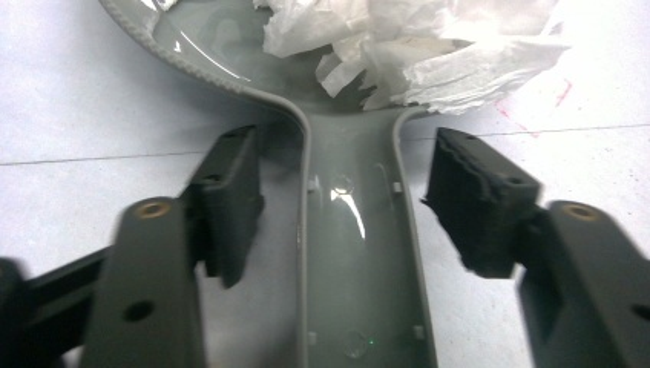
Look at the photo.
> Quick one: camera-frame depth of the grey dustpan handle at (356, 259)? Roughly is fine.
83 mm
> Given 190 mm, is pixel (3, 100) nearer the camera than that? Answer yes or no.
yes
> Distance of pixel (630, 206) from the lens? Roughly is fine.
138 mm
